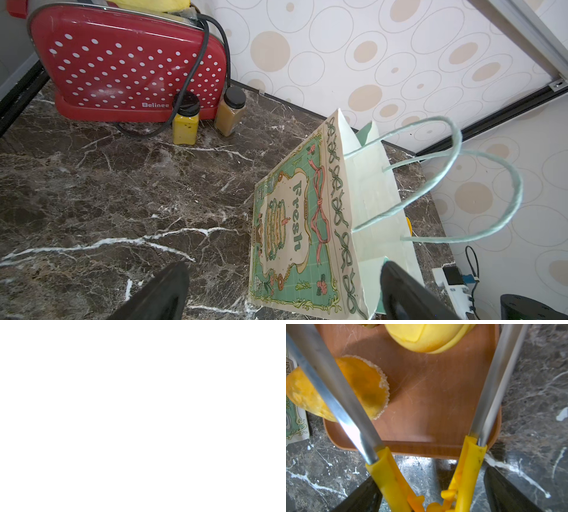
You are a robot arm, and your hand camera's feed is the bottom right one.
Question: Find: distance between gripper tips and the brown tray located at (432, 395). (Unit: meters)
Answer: 0.069 meters

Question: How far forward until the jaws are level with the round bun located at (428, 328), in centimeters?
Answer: 2.2 centimeters

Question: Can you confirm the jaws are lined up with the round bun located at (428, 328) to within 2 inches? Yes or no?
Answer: No

